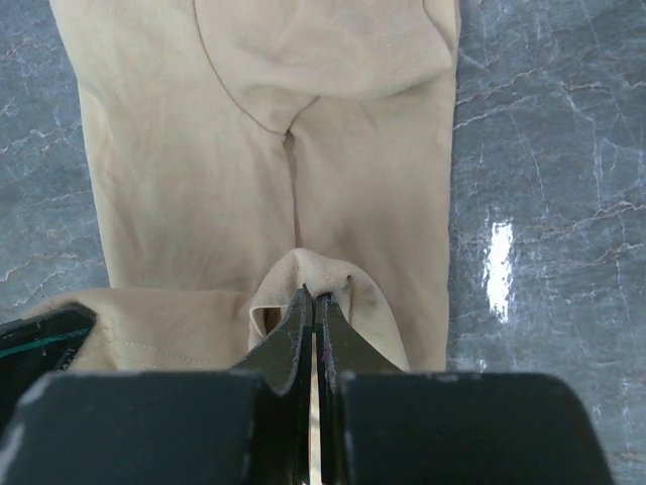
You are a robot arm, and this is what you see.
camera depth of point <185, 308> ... 18.3 cm
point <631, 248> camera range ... 17.8 cm
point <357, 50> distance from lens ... 15.9 cm
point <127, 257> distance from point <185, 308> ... 9.1 cm
